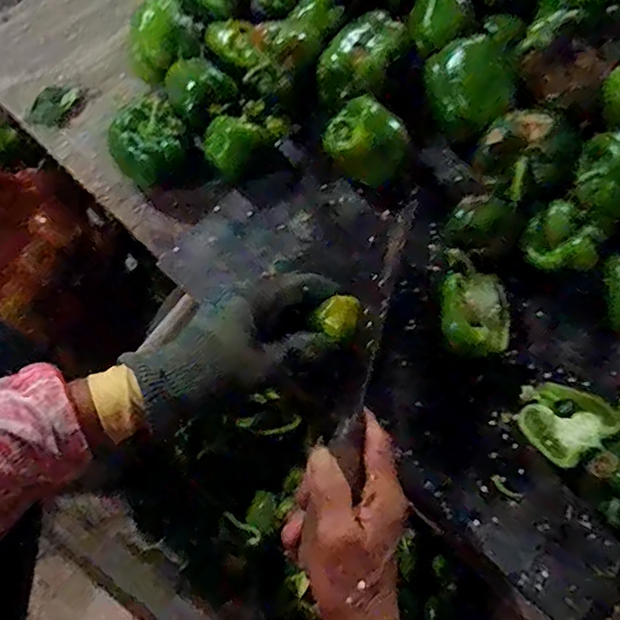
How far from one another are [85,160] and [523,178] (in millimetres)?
416

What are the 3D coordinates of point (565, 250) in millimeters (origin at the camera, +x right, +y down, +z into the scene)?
(209, -48, 430)

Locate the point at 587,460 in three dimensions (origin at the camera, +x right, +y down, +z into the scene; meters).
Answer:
(0.205, 0.111, 0.390)

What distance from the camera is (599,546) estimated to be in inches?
15.89

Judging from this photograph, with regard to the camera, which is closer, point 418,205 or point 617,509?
point 617,509

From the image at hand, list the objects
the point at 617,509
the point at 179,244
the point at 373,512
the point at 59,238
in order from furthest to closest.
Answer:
the point at 59,238 → the point at 179,244 → the point at 617,509 → the point at 373,512

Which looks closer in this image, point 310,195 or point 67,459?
point 67,459

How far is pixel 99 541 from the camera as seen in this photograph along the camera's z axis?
53.7 cm

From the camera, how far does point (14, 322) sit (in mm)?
663

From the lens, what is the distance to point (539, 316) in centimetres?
46.1

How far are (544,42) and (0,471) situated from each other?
0.51 meters

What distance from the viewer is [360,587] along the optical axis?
303mm

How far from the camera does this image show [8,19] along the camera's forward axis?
593 mm

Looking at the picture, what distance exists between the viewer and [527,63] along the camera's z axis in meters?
0.44

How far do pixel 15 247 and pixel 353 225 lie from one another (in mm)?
445

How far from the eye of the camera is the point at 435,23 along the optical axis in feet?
1.59

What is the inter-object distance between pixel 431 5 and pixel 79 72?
1.204 feet

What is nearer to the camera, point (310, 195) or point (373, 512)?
point (373, 512)

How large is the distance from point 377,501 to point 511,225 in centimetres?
25.7

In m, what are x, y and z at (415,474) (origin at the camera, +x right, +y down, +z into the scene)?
(0.084, 0.131, 0.421)

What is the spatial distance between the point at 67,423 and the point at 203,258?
19.5cm

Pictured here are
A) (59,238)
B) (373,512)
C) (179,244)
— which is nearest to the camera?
(373,512)

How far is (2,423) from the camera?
1.048 feet
